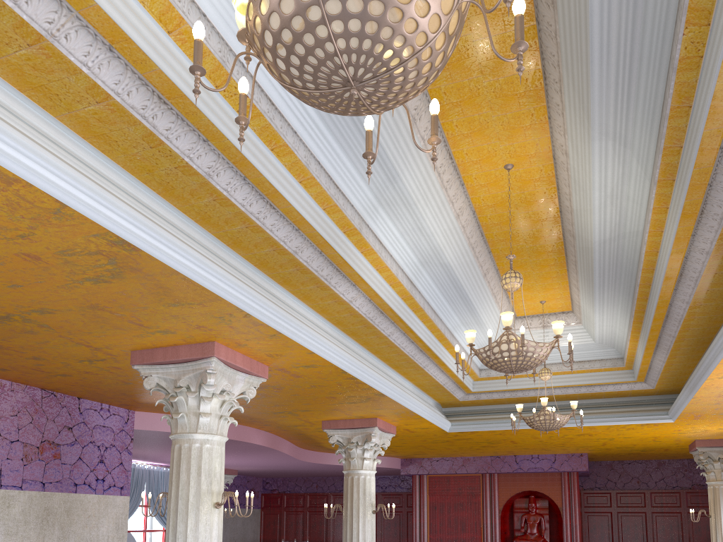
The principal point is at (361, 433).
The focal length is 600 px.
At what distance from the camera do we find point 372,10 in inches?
67.9

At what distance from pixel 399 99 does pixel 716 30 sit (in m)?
2.22

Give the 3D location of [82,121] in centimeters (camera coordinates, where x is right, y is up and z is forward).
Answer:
(-163, 182, 354)

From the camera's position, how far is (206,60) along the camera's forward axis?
3.46 m

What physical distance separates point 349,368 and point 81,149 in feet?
12.7

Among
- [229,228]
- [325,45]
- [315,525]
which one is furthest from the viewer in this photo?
[315,525]

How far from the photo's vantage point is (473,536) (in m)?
16.6

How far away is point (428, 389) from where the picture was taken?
10719mm

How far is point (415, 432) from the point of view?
12.0 m

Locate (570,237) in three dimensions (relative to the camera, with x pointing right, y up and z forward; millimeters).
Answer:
(2445, 2298, 7086)

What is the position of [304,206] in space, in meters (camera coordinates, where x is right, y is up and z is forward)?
(-0.45, 1.81, 4.83)

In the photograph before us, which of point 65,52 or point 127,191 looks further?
point 127,191

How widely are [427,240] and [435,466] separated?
35.8ft

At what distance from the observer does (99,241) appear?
12.6 ft

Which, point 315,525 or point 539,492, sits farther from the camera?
point 315,525

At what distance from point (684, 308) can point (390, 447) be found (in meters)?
8.73

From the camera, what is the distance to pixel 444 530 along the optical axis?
55.3ft

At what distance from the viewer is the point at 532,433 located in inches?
476

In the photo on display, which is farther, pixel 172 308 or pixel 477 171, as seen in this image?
pixel 477 171

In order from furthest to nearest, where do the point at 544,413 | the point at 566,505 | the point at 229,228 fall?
the point at 566,505
the point at 544,413
the point at 229,228

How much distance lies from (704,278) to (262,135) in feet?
14.0

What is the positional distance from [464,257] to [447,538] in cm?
1086

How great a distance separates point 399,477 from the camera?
1958 cm
